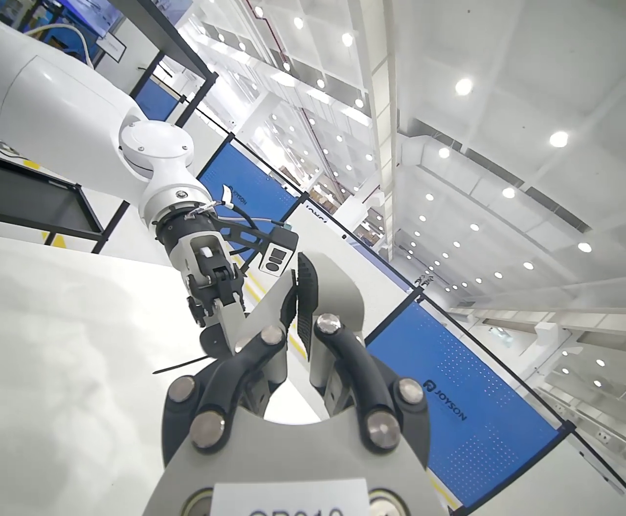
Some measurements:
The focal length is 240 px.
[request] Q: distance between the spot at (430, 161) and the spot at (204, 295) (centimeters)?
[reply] approx. 573.7 centimeters
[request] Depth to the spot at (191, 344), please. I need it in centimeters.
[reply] approx. 46.0 centimeters
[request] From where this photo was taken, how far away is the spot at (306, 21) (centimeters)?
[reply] approx. 377.3 centimeters
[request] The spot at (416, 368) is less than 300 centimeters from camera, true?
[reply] yes
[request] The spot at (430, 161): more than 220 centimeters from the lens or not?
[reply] yes
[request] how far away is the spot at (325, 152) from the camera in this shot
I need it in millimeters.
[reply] approx. 6543 millimeters
